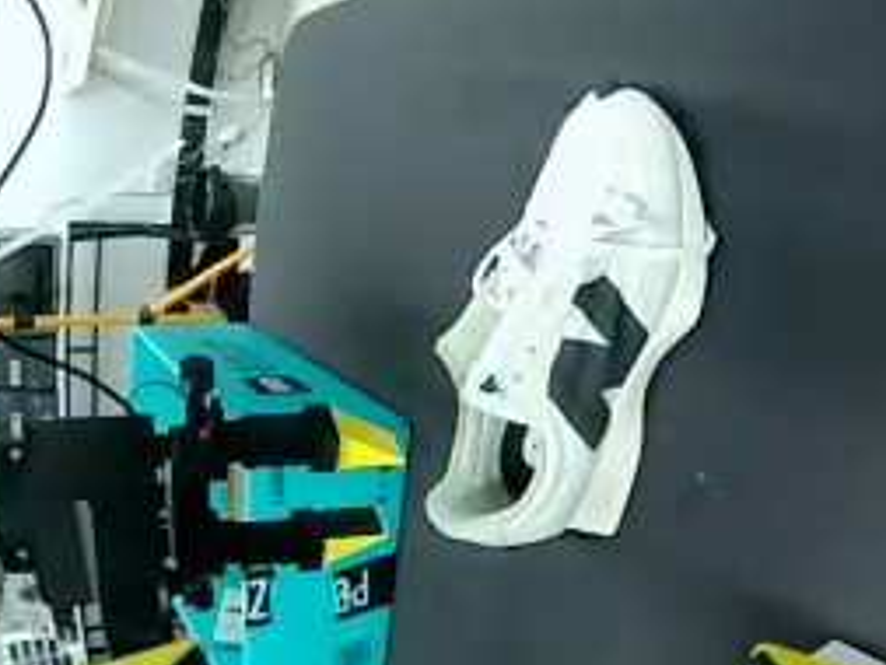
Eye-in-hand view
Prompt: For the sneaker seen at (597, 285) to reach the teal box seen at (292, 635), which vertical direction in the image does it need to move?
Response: Down

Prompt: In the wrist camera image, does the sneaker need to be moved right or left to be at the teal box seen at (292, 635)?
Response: Left

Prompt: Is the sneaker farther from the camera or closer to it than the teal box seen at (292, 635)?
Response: Closer

